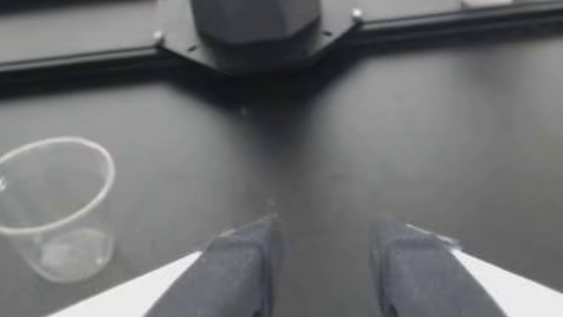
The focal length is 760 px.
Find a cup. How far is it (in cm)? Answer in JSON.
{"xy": [45, 209], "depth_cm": 55.3}
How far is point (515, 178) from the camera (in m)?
0.568
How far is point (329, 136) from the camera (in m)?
0.613
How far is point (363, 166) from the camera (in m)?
0.586
